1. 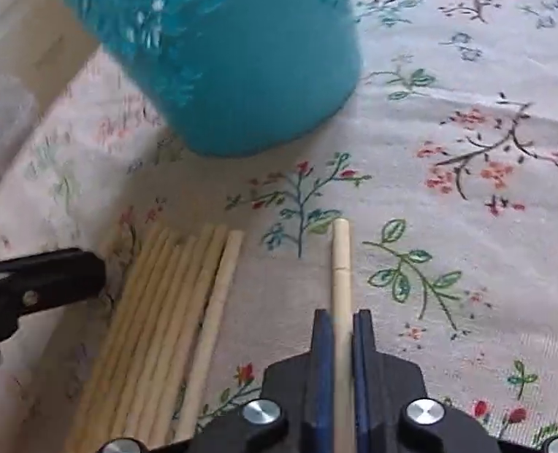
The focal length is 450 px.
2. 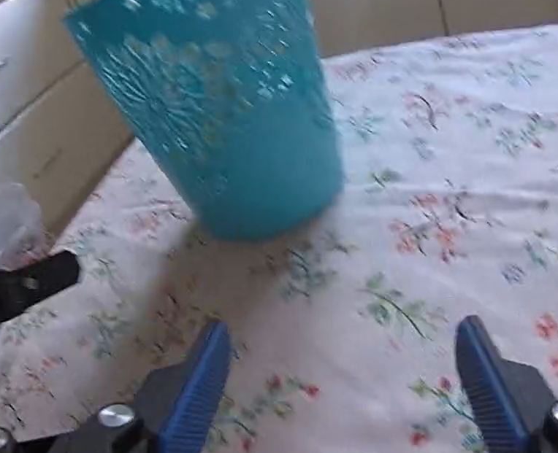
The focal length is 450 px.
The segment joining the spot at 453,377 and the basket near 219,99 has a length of 0.154 meters.
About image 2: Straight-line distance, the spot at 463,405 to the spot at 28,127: 1.376 meters.
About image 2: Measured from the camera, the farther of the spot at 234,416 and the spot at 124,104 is the spot at 124,104.
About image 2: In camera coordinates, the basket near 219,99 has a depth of 0.197 meters.
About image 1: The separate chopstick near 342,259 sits 0.141 meters from the camera.
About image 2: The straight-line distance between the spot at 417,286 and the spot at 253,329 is 0.080 meters.
